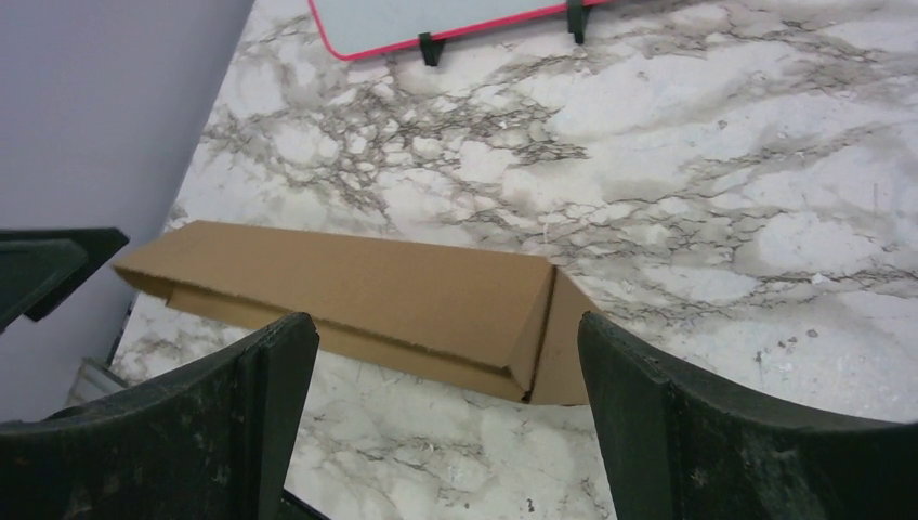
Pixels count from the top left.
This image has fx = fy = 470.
Along the direction of approach, how far does the cardboard at (457, 314) lie ahead of the tips?
a) 0.029 m b) 0.017 m
a

Please report the left/right offset of the cardboard at (457, 314) from the gripper. [m]
Right by 0.003 m

